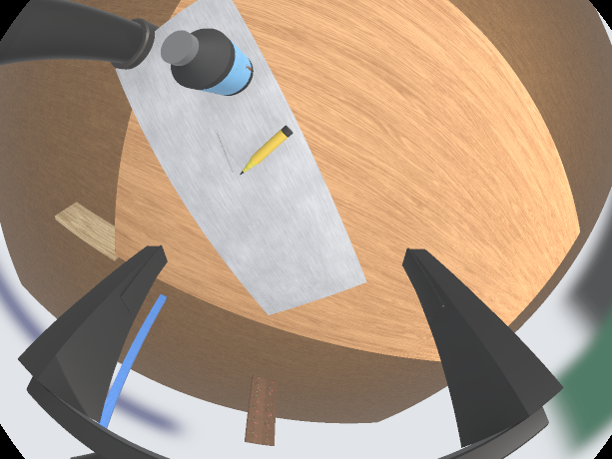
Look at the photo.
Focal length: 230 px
Operator: Along the viewing direction, how far away is the marker seen at (268, 148)?
Robot: Depth: 29.1 centimetres.
Operator: In the actual world, the bottle seen at (207, 62) is how far from the marker seen at (268, 148)?
Robot: It comes to 15.2 centimetres.
Operator: Could you check which is nearer to the camera, point (524, 177) or the bottle seen at (207, 62)?
Robot: That would be the bottle seen at (207, 62).
Operator: Find the distance between point (172, 212) and the camera.
Robot: Approximately 34.7 centimetres.
Operator: How far does point (378, 77) lie from the point of view of this shot?
Robot: Approximately 25.6 centimetres.
Operator: Estimate depth: point (86, 130).
Robot: Somewhere near 97.7 centimetres.
Operator: How far is point (106, 270) from me, looking through this camera?
Robot: Around 156.7 centimetres.
